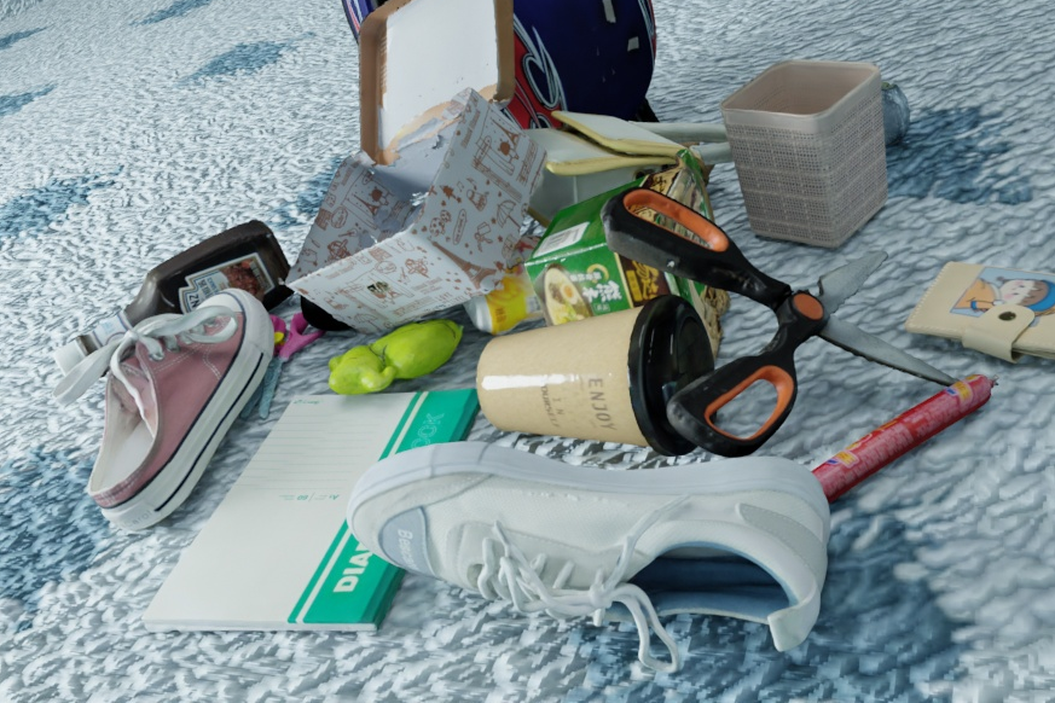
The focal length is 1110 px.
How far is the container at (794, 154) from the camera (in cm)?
80.8
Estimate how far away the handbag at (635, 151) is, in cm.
85.9
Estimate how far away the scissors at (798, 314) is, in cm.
61.8
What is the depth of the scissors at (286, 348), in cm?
85.2
